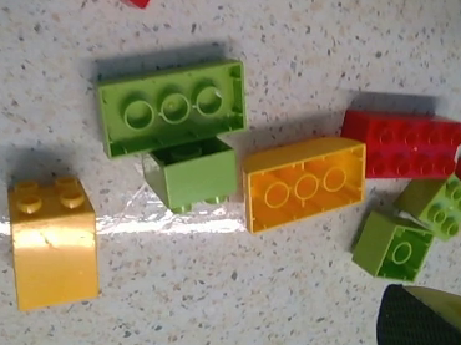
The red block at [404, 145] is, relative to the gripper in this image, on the right.
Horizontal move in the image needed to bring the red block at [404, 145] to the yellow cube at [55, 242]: left.
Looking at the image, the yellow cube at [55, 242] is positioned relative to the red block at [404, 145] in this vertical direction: down.
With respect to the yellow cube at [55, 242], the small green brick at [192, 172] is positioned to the right in the frame.
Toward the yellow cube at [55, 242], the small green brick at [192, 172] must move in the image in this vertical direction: down.
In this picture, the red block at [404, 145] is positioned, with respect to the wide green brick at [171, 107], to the right.
